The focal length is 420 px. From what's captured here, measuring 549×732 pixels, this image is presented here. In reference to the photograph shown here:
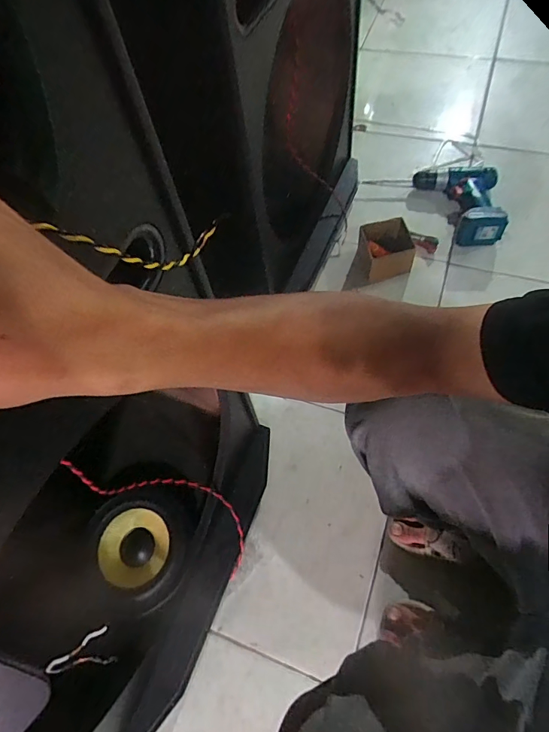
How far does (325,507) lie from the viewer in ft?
2.265

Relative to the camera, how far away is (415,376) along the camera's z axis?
29.6 centimetres

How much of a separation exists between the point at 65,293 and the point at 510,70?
1658 millimetres

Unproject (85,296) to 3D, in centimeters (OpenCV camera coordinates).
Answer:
(-6.9, -2.6, 15.4)

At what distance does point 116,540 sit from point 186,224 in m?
0.489

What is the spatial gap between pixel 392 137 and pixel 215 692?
1.319 m

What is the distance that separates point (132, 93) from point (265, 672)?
703 millimetres

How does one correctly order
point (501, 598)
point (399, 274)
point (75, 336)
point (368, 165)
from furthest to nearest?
1. point (368, 165)
2. point (399, 274)
3. point (501, 598)
4. point (75, 336)

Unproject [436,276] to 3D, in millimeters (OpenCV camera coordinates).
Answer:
(347, -191, 899)

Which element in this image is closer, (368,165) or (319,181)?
(319,181)

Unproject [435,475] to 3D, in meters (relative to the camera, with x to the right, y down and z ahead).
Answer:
(0.137, 0.093, 0.358)

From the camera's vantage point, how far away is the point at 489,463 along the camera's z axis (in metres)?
0.364

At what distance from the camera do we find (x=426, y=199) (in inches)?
39.85

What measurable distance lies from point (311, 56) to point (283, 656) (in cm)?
105.0

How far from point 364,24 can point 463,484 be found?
1.533 metres

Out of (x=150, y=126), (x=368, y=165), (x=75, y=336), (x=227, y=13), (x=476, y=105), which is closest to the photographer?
(x=75, y=336)

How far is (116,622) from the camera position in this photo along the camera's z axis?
569 millimetres

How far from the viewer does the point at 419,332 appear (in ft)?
0.959

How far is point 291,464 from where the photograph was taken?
72.7 cm

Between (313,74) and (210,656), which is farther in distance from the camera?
(313,74)

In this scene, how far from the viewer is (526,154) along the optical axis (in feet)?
3.444

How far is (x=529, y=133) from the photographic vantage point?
1075 millimetres

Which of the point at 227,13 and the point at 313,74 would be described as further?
the point at 313,74
